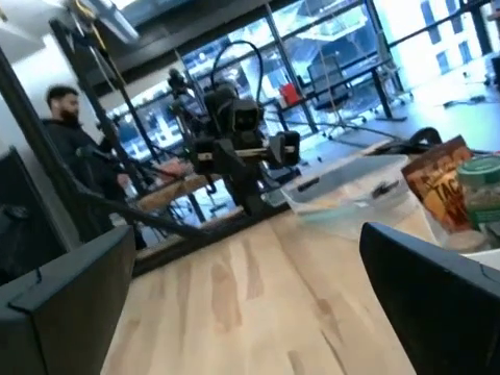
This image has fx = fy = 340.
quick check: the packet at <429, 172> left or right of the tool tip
Right
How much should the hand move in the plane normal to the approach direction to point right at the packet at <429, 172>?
Right: 217 mm / down: 62 mm
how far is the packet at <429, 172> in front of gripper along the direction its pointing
259 mm
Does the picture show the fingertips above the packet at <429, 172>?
No
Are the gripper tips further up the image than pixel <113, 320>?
Yes
